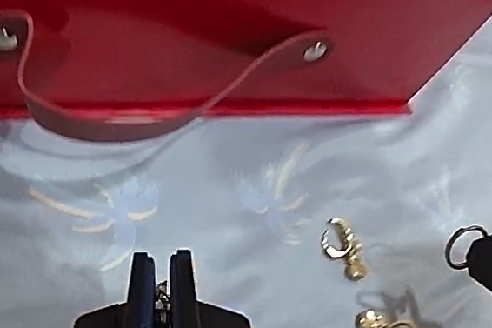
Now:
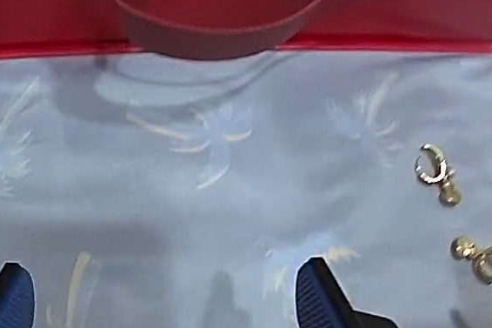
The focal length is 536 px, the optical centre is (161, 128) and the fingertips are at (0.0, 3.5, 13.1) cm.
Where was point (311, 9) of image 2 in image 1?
[223, 92]
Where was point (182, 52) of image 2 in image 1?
[87, 135]
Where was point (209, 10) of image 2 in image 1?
[119, 87]
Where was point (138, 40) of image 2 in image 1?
[42, 120]
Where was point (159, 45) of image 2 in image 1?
[63, 128]
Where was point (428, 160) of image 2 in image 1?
[334, 234]
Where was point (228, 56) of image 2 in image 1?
[133, 139]
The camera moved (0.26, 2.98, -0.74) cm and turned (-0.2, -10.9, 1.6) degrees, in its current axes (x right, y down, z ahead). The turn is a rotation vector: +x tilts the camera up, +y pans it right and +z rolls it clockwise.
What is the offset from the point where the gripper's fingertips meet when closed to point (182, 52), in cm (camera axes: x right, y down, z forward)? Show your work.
Same point in image 1: (87, 135)
Lens distortion: small
Corrected for the turn = (87, 135) rotated by (0.2, 10.9, -1.6) degrees = (190, 134)
Disparity in y = 134 - 52 = 82 px
Pixels from centre = 134 - 128 = 6 px
Depth = (focal length * move down - pixels from centre * move ahead) / disparity = (536 * 2.98 - 6 * (-0.74)) / 82 = (1597.28 - (-4.44)) / 82 = 1601.72 / 82 = 19.5 cm
Right of the camera = (x - centre x) * depth / focal length = (182 - 161) * 19.5 / 536 = 0.8 cm
Down from the camera = (y - centre y) * depth / focal length = (52 - 128) * 19.5 / 536 = -2.8 cm
Offset = (right, down, depth) - fingertips = (0.8, -2.8, 19.5) - (0.0, 3.5, 13.1) = (0.8, -6.3, 6.4) cm
If I closed now, would that point be between the fingertips? no
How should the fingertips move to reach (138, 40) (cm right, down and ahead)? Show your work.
Same point in image 1: (42, 120)
Lens distortion: small
Corrected for the turn = (42, 120) rotated by (0.2, 10.9, -1.6) degrees = (146, 120)
Disparity in y = 120 - 40 = 80 px
Pixels from centre = 120 - 128 = -8 px
Depth = (focal length * move down - pixels from centre * move ahead) / disparity = (536 * 2.98 - (-8) * (-0.74)) / 80 = (1597.28 - 5.92) / 80 = 1591.36 / 80 = 19.9 cm
Right of the camera = (x - centre x) * depth / focal length = (138 - 161) * 19.9 / 536 = -0.9 cm
Down from the camera = (y - centre y) * depth / focal length = (40 - 128) * 19.9 / 536 = -3.3 cm
Offset = (right, down, depth) - fingertips = (-0.9, -3.3, 19.9) - (0.0, 3.5, 13.1) = (-0.9, -6.8, 6.8) cm
If I closed now, would that point be between the fingertips? no
